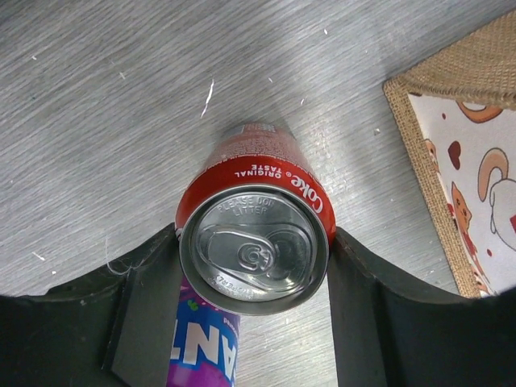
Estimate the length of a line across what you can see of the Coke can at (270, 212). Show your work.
True size ≈ 6.0 cm
Endpoints: (181, 264), (320, 185)
Size in the image = √((320 − 181)² + (264 − 185)²) = 160 px
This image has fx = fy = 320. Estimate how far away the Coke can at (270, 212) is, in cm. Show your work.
Depth = focal length × true size ÷ size in the image = 320 × 6.0 ÷ 160 = 12.0 cm
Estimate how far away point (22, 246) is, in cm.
24.7
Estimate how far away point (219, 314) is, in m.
0.191
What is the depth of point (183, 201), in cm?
12.1
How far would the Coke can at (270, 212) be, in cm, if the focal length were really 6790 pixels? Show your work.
Depth = focal length × true size ÷ size in the image = 6790 × 6.0 ÷ 160 = 254.6 cm
